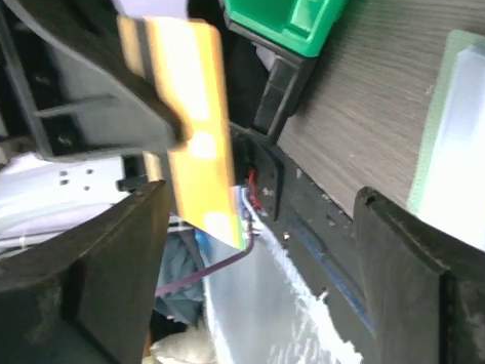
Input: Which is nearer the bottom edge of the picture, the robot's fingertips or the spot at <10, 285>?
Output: the spot at <10, 285>
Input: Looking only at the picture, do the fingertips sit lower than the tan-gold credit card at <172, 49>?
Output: yes
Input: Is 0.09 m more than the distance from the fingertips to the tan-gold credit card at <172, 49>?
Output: yes
